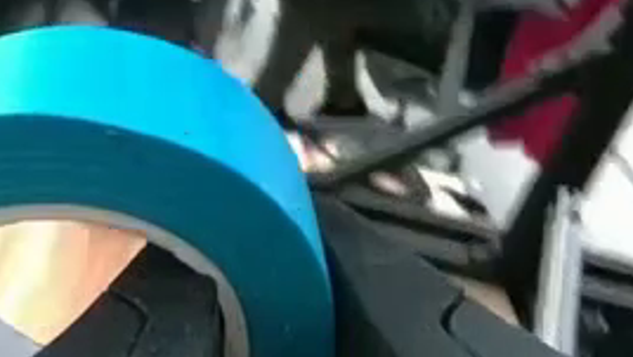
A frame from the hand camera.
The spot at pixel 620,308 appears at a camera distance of 75 cm.
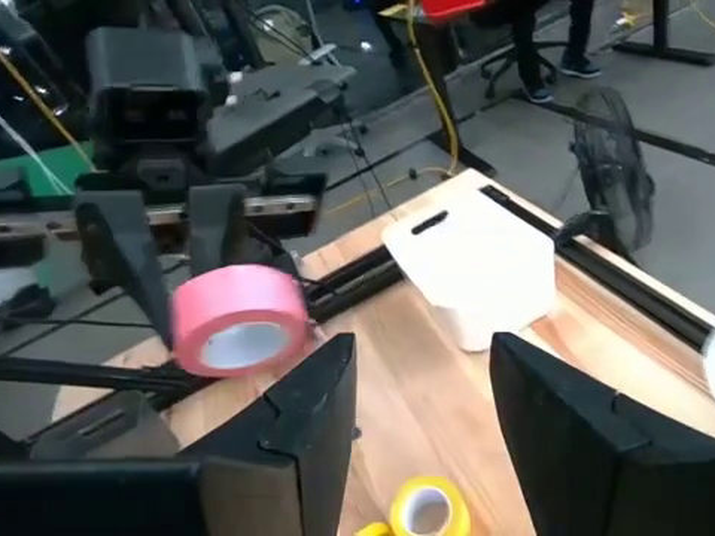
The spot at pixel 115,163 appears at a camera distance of 26 cm.
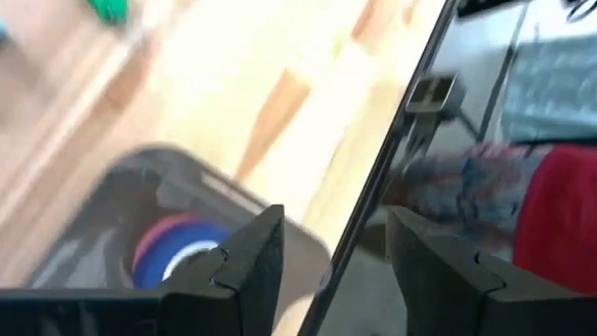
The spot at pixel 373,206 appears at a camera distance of 35 cm.
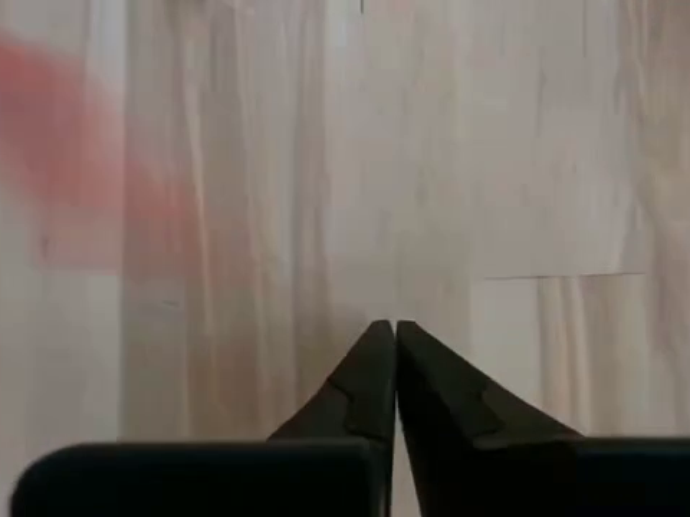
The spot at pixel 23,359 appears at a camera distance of 12 cm.
